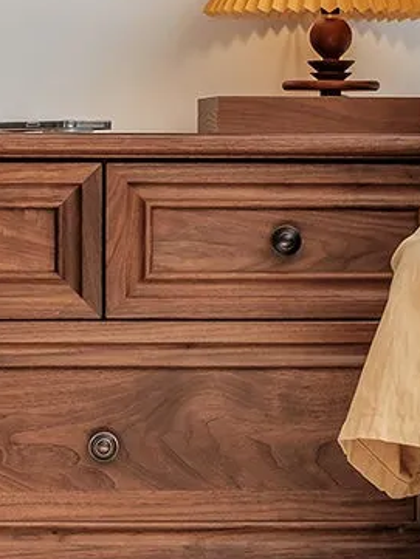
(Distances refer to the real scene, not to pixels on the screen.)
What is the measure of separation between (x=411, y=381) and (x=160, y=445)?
0.44 metres

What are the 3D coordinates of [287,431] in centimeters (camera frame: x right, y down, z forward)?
(9, 17, 192)

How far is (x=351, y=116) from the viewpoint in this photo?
204 centimetres

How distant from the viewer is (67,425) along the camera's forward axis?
1900 millimetres

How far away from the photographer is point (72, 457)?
190 cm

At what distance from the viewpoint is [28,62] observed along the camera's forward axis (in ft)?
7.57

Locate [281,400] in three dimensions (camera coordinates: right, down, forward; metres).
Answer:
(0.08, 0.13, 1.92)

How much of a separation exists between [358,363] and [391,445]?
293 mm

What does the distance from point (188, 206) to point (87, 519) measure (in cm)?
37

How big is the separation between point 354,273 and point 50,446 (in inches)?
15.3

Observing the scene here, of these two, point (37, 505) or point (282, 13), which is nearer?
point (37, 505)

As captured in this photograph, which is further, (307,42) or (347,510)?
(307,42)

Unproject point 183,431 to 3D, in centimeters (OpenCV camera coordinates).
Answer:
(-3, 17, 191)

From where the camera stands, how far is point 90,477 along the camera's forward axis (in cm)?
191

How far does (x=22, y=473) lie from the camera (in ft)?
6.23

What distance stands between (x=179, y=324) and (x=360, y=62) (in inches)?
24.6

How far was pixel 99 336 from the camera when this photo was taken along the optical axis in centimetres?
190

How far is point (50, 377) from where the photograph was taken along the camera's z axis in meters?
1.90

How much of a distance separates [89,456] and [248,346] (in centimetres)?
22

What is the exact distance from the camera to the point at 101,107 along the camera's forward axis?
2.32m

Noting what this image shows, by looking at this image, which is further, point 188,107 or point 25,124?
point 188,107
